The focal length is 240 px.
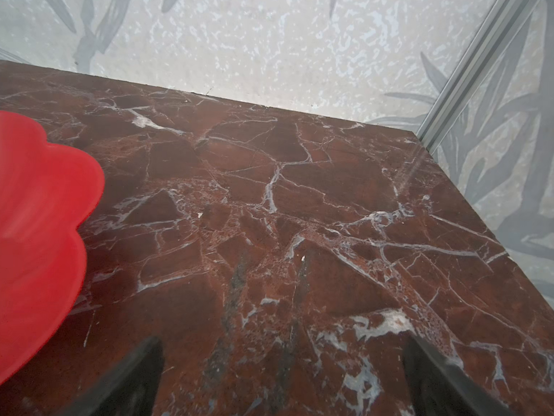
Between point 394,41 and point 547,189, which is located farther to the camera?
point 394,41

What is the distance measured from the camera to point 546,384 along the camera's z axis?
0.594 ft

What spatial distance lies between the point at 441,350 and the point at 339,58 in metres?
0.387

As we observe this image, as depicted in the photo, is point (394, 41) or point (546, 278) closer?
point (546, 278)

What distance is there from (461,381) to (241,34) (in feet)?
1.402

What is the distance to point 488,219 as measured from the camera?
1.171ft

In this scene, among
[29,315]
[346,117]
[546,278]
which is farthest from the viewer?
[346,117]

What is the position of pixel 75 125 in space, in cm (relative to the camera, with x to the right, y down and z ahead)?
(-22.9, -8.7, 28.0)

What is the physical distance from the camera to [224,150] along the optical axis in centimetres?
30.1

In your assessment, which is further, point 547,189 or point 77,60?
point 77,60

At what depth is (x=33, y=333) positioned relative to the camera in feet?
0.366

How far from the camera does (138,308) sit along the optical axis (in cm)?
16.5

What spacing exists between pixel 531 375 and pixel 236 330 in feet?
0.746

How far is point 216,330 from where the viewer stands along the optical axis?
0.543 ft

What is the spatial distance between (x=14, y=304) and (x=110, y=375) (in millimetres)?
129

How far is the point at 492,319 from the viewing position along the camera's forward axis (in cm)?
21.1

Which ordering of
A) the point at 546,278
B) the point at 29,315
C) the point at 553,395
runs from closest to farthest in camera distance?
1. the point at 29,315
2. the point at 553,395
3. the point at 546,278

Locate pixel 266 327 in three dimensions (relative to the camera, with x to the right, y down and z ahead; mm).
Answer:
(-7, 79, 172)

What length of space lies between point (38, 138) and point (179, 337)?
172 mm

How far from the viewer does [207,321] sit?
0.168 m

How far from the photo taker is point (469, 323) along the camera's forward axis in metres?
0.204

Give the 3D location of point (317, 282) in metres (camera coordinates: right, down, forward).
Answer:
(0.034, 0.058, 0.204)

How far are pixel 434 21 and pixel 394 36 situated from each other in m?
0.058
